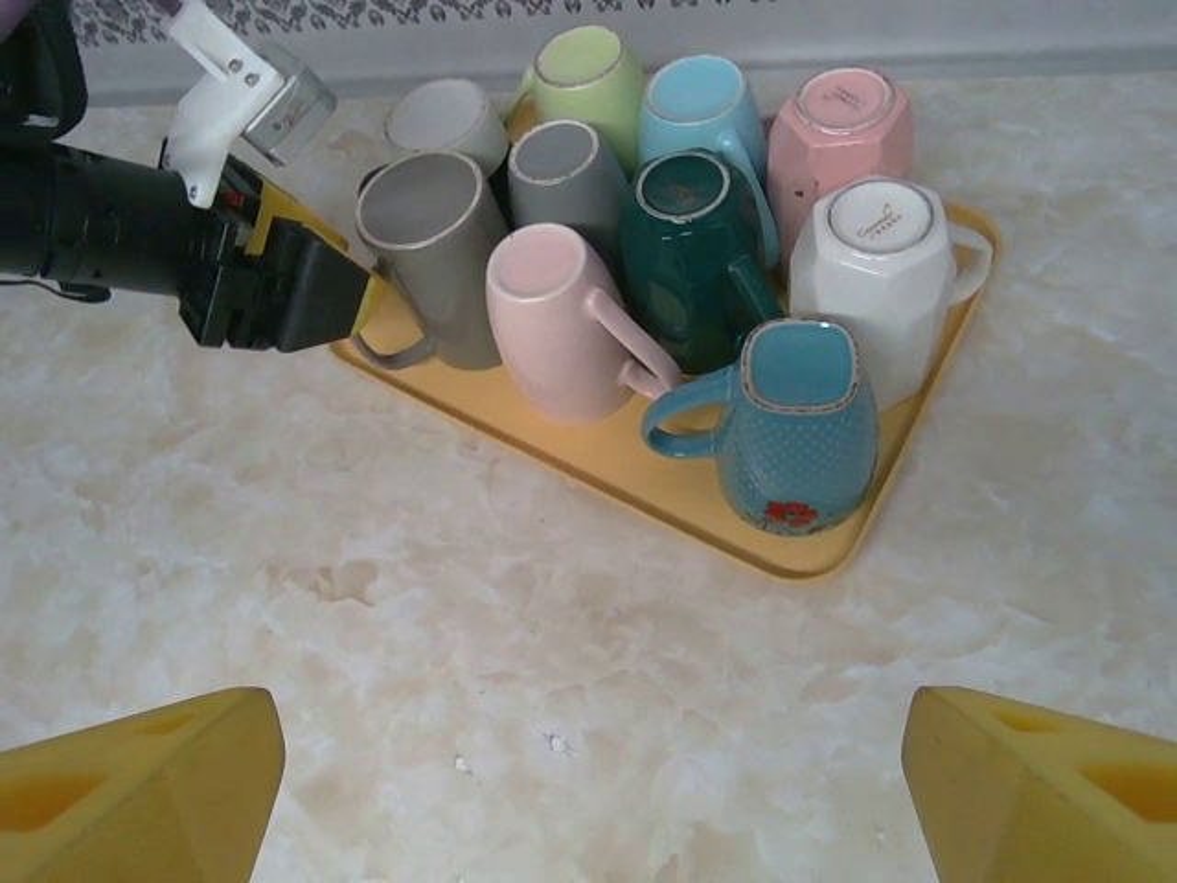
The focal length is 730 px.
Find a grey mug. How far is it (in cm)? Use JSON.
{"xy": [431, 221], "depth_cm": 38.5}
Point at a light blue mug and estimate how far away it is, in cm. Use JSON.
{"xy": [696, 102], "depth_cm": 39.9}
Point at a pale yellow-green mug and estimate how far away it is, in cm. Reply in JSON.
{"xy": [585, 78], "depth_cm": 42.7}
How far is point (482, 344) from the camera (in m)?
0.45
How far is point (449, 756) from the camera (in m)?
0.37
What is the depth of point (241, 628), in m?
0.43
